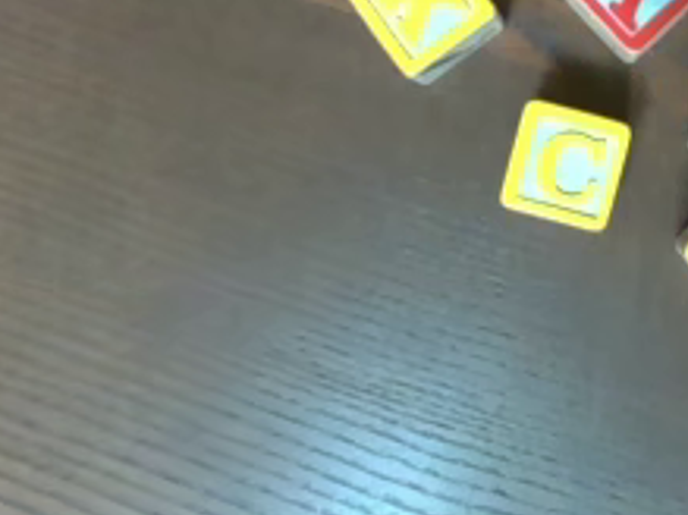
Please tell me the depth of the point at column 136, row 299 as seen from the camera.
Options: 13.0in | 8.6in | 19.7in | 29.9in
13.0in
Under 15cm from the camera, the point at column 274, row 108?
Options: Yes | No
No
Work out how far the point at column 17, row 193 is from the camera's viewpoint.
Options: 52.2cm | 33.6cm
33.6cm
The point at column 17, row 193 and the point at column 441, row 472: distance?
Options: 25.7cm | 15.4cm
15.4cm
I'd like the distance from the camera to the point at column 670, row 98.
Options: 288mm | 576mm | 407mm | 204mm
288mm
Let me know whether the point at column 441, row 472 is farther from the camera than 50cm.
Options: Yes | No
No
